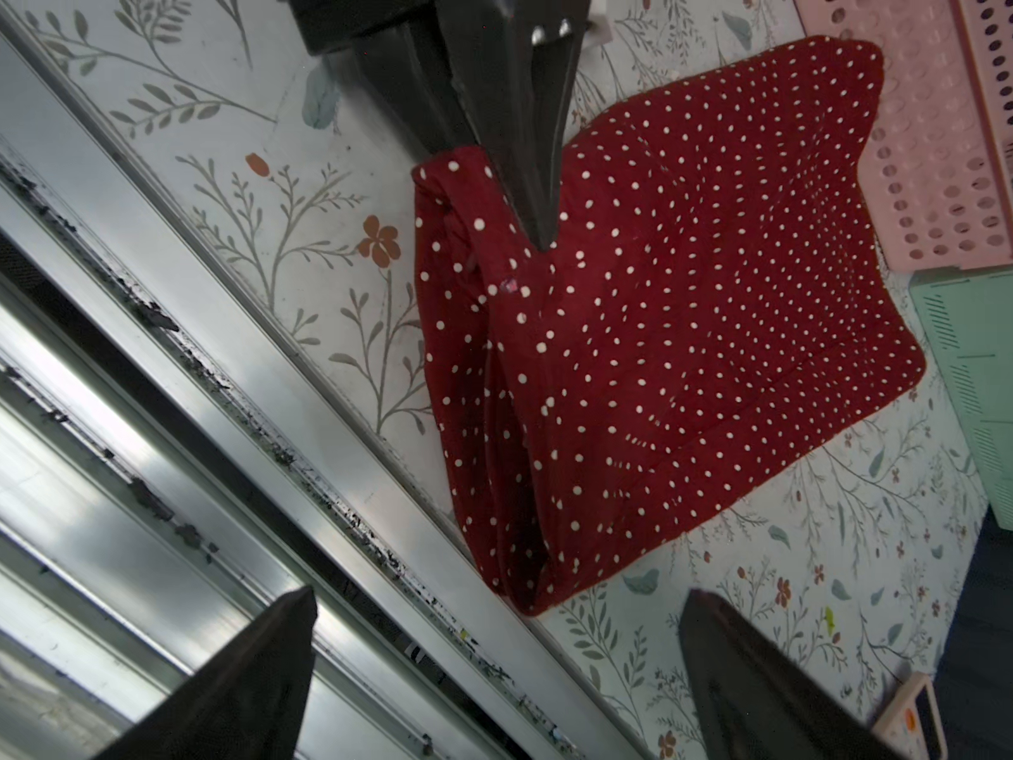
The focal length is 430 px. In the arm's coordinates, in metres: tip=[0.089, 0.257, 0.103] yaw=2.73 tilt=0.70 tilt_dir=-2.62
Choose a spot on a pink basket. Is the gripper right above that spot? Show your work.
Pink basket: pixel (982, 125)
Where the gripper would land: (407, 516)
Offset right in the image ≈ 0.382 m
Offset up in the image ≈ 0.234 m
Image right, in the arm's axes = (cos(yaw), sin(yaw)) = (cos(2.73), sin(2.73)) = (-0.916, 0.400)
Image up, in the arm's axes = (-sin(yaw), cos(yaw)) = (-0.400, -0.916)
Move = offset right · image right + offset up · image up = 0.382 · (-0.916, 0.400) + 0.234 · (-0.400, -0.916) = (-0.444, -0.062) m
New position = tip + move = (0.089, 0.257) + (-0.444, -0.062) = (-0.355, 0.195) m
Length of the move = √((-0.444)² + (-0.062)²) = 0.448 m
Lined up (within 0.02 m)? 0.448 ≥ 0.02, so no
